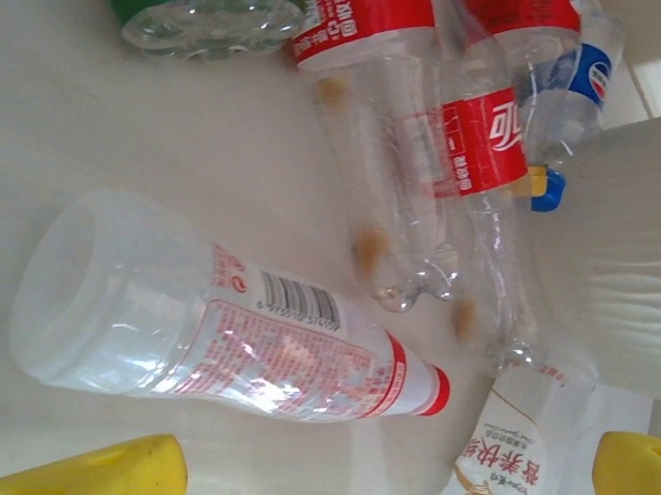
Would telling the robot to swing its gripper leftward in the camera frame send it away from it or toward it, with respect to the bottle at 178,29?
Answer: Toward it
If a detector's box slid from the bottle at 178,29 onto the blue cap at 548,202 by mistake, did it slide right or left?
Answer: Right
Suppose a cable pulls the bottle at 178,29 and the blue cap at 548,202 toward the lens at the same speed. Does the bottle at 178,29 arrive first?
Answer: Yes
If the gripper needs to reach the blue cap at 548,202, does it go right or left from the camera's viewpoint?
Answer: Right
